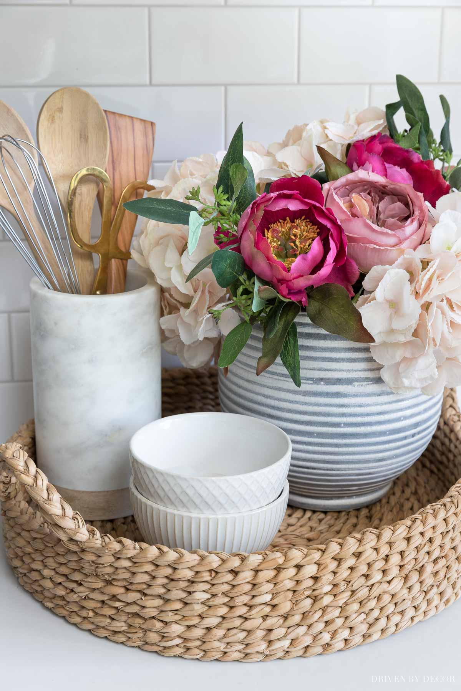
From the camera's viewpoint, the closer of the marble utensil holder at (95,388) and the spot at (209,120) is the marble utensil holder at (95,388).
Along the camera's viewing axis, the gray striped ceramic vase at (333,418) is thirty inches out.
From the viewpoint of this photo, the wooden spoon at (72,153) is thirty-two inches away.
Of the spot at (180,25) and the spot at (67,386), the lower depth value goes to the spot at (67,386).
